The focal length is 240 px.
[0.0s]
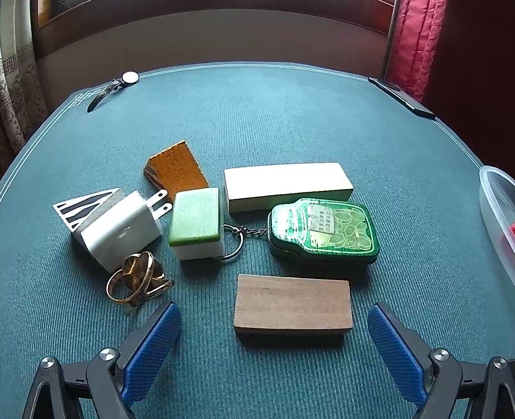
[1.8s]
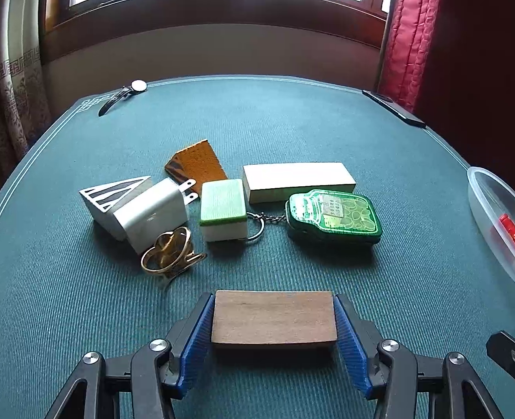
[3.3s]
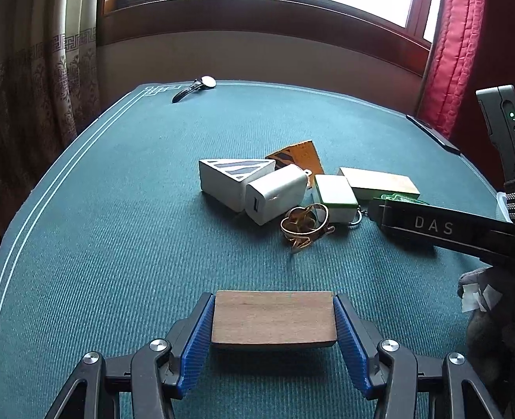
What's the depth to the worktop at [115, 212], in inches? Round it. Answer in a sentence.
The range from the camera to the worktop at [115, 212] is 7 inches.
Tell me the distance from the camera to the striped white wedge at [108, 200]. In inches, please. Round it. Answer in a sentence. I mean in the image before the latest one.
The distance from the camera to the striped white wedge at [108, 200] comes out to 5 inches.
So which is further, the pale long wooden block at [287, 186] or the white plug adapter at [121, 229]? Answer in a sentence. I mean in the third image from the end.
Between the pale long wooden block at [287, 186] and the white plug adapter at [121, 229], the object deeper in the scene is the pale long wooden block.
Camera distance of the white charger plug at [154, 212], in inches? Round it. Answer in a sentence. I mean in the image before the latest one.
The white charger plug at [154, 212] lies at roughly 5 inches from the camera.
